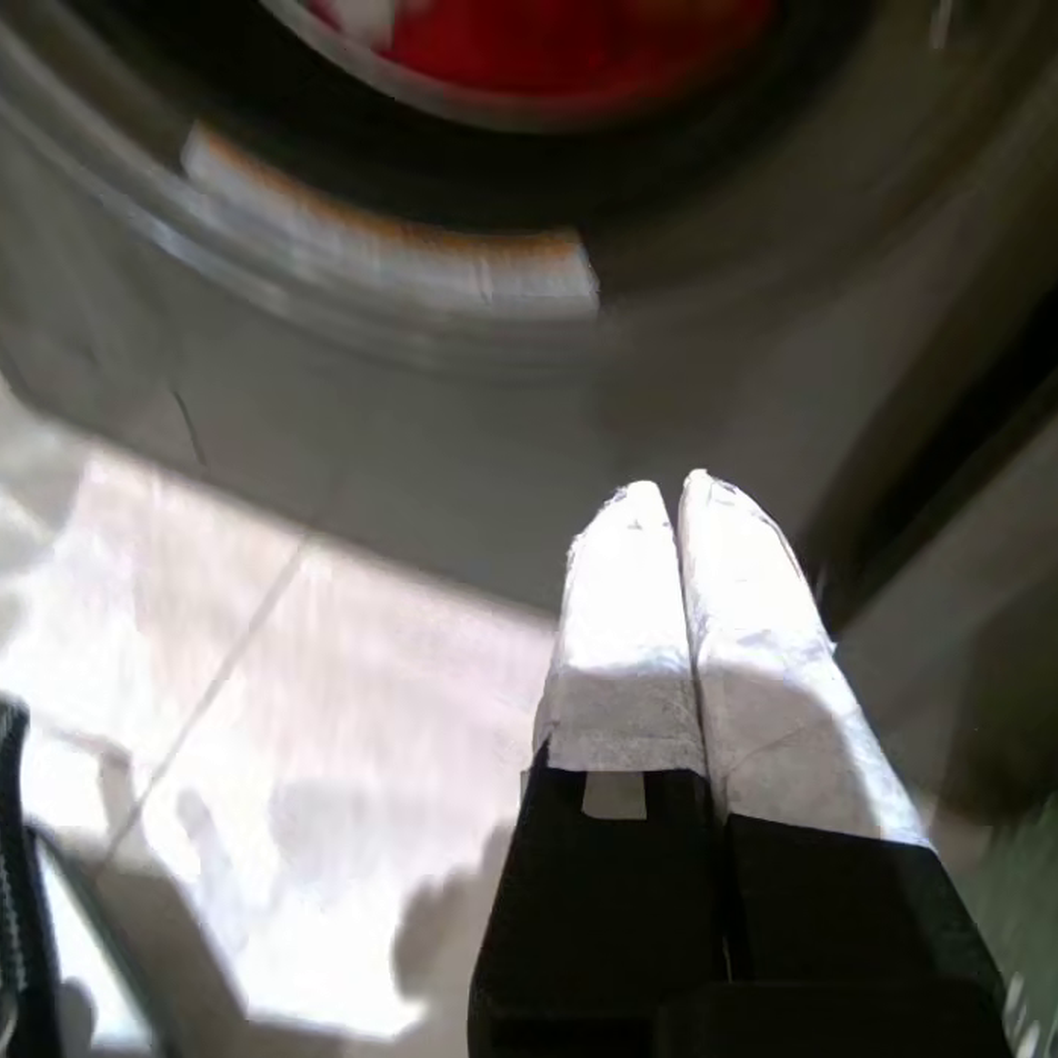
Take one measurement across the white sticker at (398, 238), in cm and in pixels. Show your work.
Physical span ≈ 23.5 cm
Edges: (190, 178), (596, 296)
Apparent span = √((596 − 190)² + (296 − 178)²) = 423 px
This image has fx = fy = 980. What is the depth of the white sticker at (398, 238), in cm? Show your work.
Distance from the camera = focal length × physical span / apparent span = 980 × 23.5 / 423 = 54.4 cm
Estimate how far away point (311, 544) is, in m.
0.80
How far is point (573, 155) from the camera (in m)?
0.52
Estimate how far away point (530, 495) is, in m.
0.65
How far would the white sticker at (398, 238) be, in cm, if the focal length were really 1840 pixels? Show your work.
Distance from the camera = focal length × physical span / apparent span = 1840 × 23.5 / 423 = 102.2 cm
